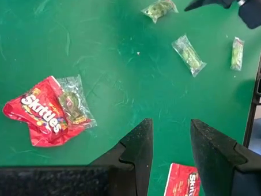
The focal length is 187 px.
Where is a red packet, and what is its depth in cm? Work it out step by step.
Position in the image: (41, 112)
Opposite edges: (27, 92), (60, 144)
Apparent size = sqrt((60 - 27)^2 + (144 - 92)^2) = 62 px
Physical size: about 7.6 cm
Distance = focal length * physical size / apparent size = 187 * 7.6 / 62 = 22.9 cm
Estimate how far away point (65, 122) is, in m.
0.241
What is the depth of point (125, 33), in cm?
30.2
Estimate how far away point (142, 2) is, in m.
0.320
